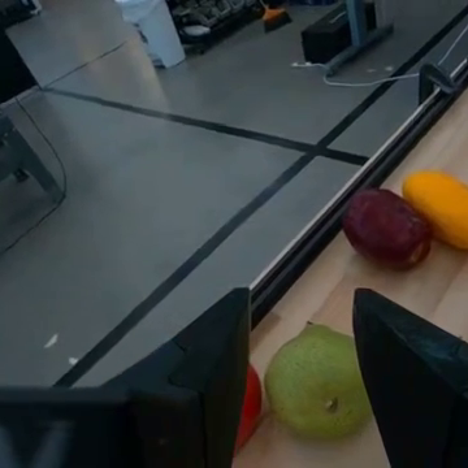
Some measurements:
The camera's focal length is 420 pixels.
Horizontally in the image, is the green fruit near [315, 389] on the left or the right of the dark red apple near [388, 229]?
left

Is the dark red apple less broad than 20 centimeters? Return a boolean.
True

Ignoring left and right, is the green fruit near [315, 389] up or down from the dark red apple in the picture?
down

